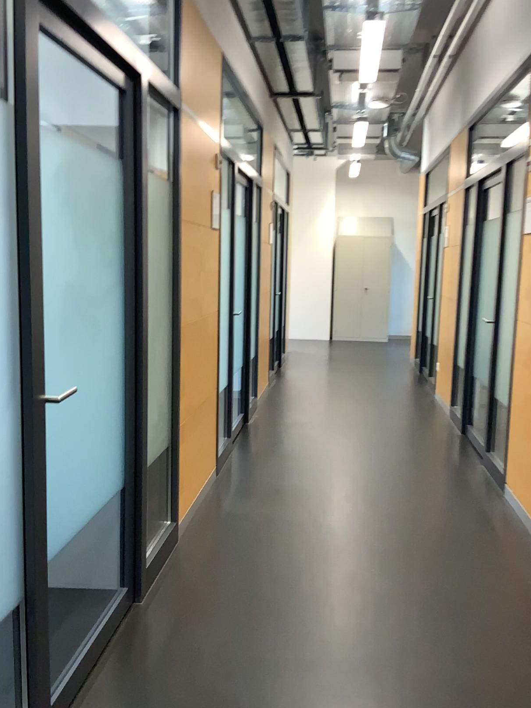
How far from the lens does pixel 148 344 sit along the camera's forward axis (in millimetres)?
2864

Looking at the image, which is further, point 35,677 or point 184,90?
point 184,90

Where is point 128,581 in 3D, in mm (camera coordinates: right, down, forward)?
(-550, 911, 2818)

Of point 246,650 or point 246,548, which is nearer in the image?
point 246,650

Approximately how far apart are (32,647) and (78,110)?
2.73 meters

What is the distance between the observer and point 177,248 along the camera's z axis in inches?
137

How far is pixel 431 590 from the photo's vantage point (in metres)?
3.00

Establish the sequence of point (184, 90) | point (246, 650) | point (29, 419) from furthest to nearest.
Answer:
point (184, 90) > point (246, 650) > point (29, 419)

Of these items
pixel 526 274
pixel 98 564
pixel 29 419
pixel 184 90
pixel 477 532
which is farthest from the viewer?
pixel 526 274

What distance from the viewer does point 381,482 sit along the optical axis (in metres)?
4.45

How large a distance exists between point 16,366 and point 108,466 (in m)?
0.93

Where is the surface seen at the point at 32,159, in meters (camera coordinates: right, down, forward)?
(-0.57, -0.48, 1.72)

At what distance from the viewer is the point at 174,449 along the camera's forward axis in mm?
3538

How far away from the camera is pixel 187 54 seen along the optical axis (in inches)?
131

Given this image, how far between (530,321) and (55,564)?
2731 mm

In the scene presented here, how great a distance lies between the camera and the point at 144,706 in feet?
7.16

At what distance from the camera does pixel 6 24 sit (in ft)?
5.44

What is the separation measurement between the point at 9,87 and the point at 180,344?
1957mm

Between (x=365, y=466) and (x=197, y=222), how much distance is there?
6.99 feet

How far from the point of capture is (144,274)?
2738 millimetres

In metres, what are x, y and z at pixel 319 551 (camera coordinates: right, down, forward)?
(0.26, 0.95, 3.38)

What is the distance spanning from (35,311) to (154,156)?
181 cm

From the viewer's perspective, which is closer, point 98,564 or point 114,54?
point 114,54
